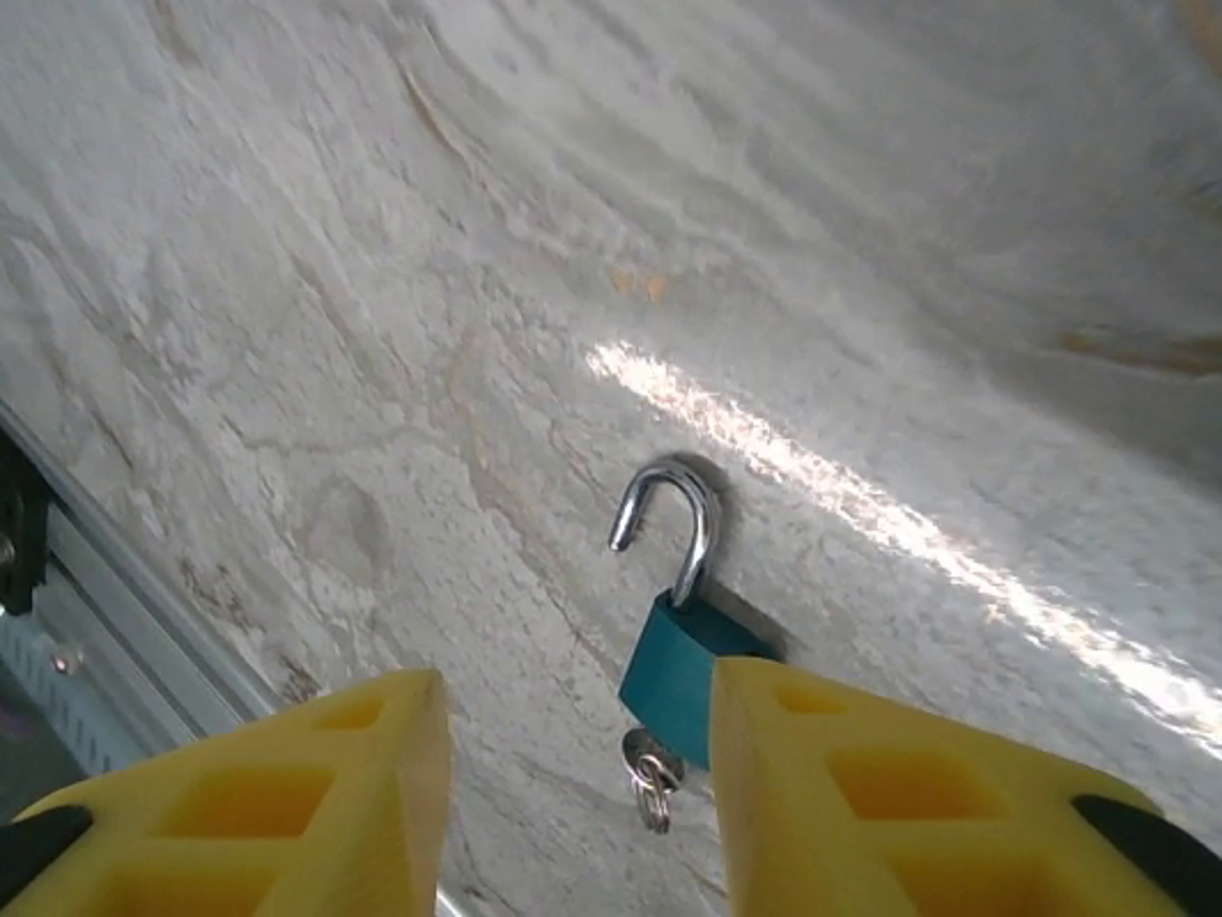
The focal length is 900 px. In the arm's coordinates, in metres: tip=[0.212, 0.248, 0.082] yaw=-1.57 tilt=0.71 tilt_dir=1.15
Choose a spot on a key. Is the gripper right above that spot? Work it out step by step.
Key: at (648, 761)
Going straight down, the gripper lands at: (834, 521)
Offset right in the image: about -0.036 m
Offset up in the image: about -0.057 m
Image right, in the arm's axes = (cos(yaw), sin(yaw)) = (cos(-1.57), sin(-1.57)) = (0.001, -1.000)
Image up, in the arm's axes = (-sin(yaw), cos(yaw)) = (1.000, 0.001)
Move = offset right * image right + offset up * image up = -0.036 * (0.001, -1.000) + (-0.057) * (1.000, 0.001) = (-0.057, 0.036) m
Target = tip + move = (0.212, 0.248) + (-0.057, 0.036) = (0.155, 0.284) m
Distance to move = sqrt((-0.057)^2 + 0.036^2) = 0.067 m
Lined up (within 0.02 m)? 0.067 >= 0.02, so no
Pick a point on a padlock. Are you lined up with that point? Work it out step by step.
Padlock: at (685, 658)
Going straight down, the gripper lands at: (834, 521)
Offset right in the image: about -0.022 m
Offset up in the image: about -0.027 m
Image right, in the arm's axes = (cos(yaw), sin(yaw)) = (cos(-1.57), sin(-1.57)) = (0.001, -1.000)
Image up, in the arm's axes = (-sin(yaw), cos(yaw)) = (1.000, 0.001)
Move = offset right * image right + offset up * image up = -0.022 * (0.001, -1.000) + (-0.027) * (1.000, 0.001) = (-0.027, 0.022) m
Target = tip + move = (0.212, 0.248) + (-0.027, 0.022) = (0.185, 0.270) m
Distance to move = sqrt((-0.027)^2 + 0.022^2) = 0.035 m
Lined up (within 0.02 m)? 0.035 >= 0.02, so no
